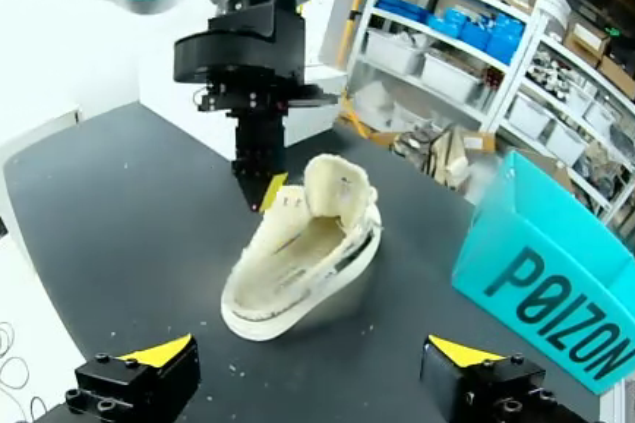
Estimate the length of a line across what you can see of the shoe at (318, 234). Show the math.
Physical size: about 21.4 cm
Opposite edges: (251, 340), (361, 169)
Apparent size = sqrt((361 - 251)^2 + (340 - 169)^2) = 203 px
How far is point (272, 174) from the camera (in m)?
0.255
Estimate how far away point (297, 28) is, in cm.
21.3
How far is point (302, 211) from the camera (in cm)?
35.2
